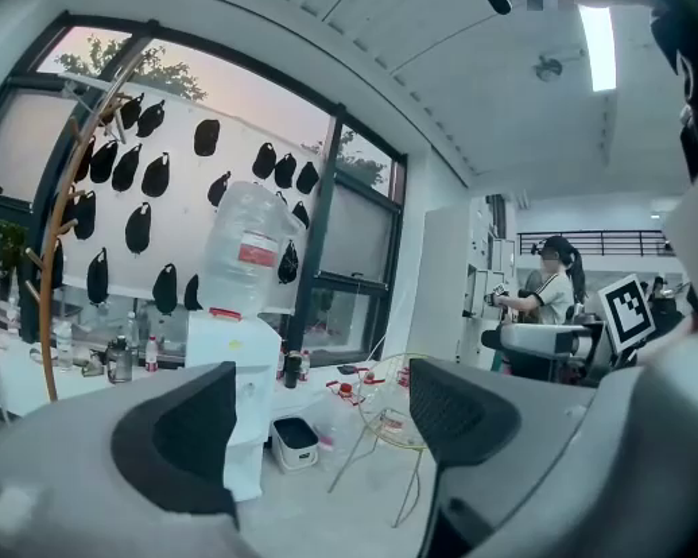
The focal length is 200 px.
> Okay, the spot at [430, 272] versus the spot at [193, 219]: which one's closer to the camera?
The spot at [193, 219]
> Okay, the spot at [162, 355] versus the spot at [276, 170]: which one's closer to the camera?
The spot at [162, 355]
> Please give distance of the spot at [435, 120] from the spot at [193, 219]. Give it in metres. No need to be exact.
Around 2.5 metres
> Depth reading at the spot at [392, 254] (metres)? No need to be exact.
Around 2.0 metres
